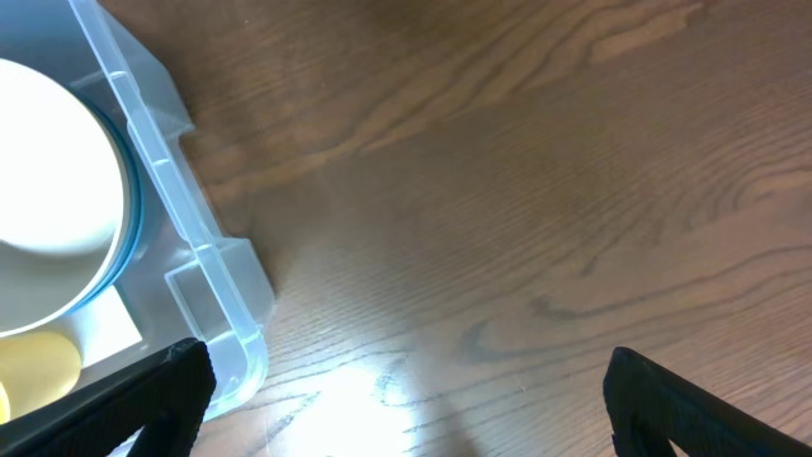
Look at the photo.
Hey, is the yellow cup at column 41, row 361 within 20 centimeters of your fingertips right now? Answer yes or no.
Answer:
no
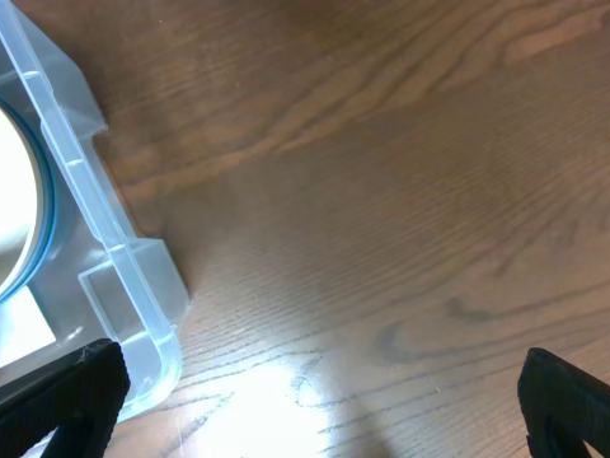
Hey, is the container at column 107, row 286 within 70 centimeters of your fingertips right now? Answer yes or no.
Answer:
yes
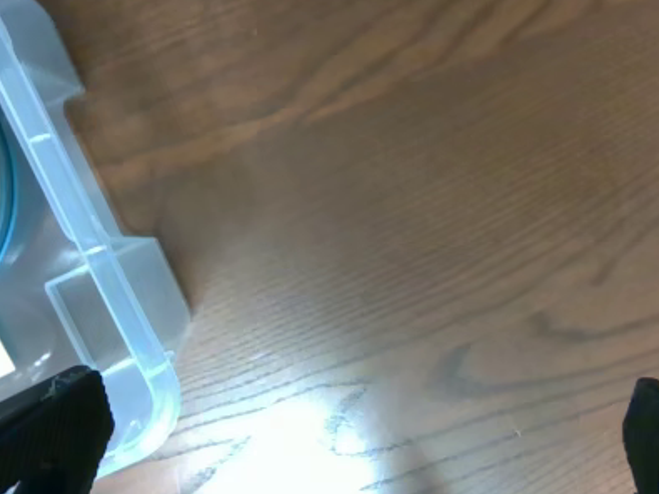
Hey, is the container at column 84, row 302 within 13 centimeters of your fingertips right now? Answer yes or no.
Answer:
no
